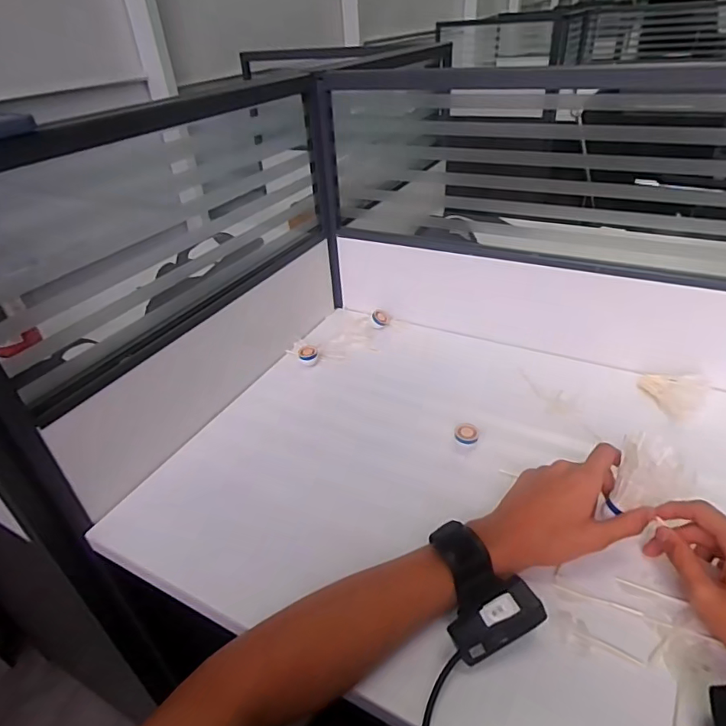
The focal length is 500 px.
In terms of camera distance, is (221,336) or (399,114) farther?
(399,114)

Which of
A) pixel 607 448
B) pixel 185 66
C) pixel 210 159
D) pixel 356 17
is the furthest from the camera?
pixel 356 17

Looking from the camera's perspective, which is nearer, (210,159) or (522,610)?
(522,610)

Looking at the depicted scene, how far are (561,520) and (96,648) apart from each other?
1.56 meters

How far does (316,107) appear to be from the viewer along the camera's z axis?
2.160 ft

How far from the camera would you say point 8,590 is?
1.20 metres

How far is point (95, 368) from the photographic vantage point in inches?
18.88

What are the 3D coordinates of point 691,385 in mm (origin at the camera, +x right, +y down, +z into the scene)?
(395, 27, 599)

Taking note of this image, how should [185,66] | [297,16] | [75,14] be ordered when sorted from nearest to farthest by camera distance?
[75,14] → [185,66] → [297,16]

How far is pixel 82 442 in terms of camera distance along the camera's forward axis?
472mm

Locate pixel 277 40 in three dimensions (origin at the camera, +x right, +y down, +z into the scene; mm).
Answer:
(-223, -839, 1295)

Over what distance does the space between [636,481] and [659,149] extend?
0.78m

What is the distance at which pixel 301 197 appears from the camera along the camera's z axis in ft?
2.52

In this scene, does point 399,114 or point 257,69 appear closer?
point 399,114

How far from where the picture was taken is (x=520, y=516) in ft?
1.37

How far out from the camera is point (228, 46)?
115.9 centimetres

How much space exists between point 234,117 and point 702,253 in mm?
1070

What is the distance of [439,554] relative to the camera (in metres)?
0.40

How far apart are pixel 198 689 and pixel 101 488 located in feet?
0.84

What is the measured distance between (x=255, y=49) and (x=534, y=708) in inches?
55.14

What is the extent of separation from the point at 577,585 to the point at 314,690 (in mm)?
236

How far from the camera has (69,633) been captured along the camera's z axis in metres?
1.38

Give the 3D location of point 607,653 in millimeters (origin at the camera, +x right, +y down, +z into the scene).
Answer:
(186, 221, 380)
